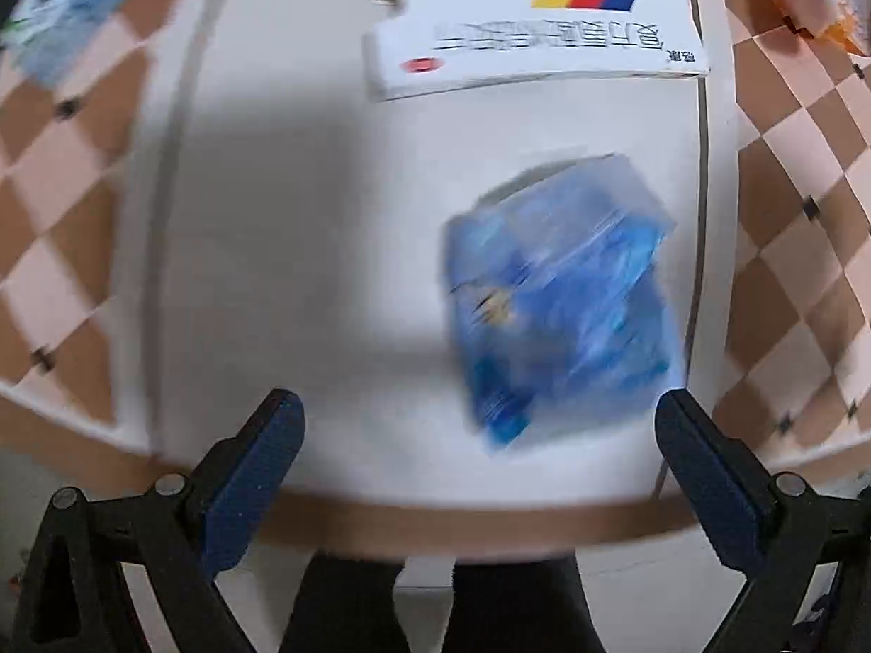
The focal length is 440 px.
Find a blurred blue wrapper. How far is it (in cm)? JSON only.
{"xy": [560, 296], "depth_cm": 14.7}
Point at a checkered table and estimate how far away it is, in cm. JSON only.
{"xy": [822, 183], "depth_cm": 19.0}
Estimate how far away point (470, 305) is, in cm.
15.3
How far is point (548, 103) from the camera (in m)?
0.162
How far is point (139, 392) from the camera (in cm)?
13.6
